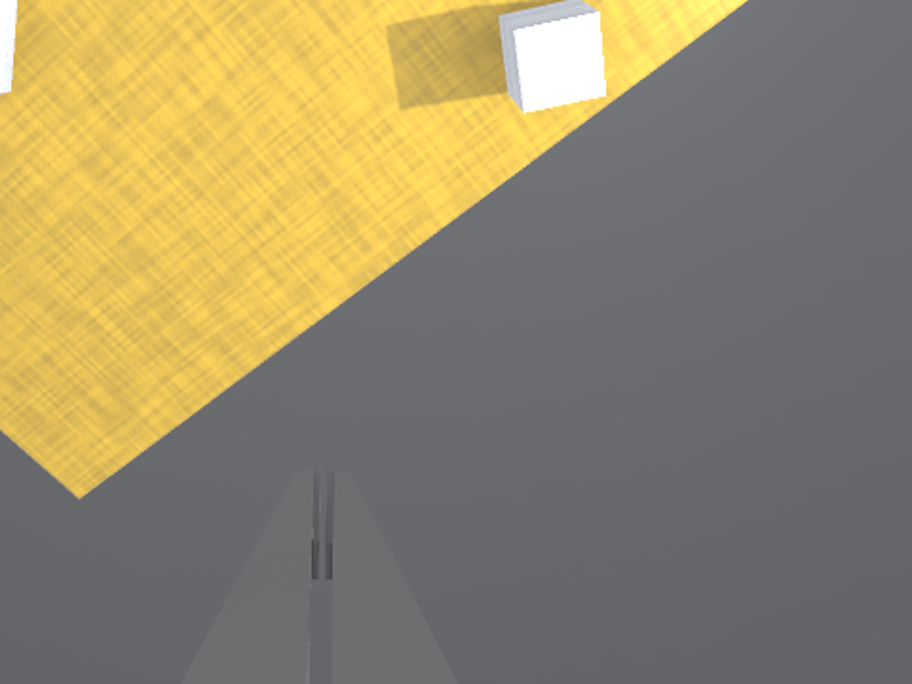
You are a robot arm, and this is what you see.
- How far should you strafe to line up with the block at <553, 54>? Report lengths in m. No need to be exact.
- right by 0.08 metres
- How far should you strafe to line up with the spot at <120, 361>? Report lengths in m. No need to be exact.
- left by 0.09 metres
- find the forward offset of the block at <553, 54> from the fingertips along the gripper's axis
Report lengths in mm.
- 254 millimetres
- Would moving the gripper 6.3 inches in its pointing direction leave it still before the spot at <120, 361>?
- yes
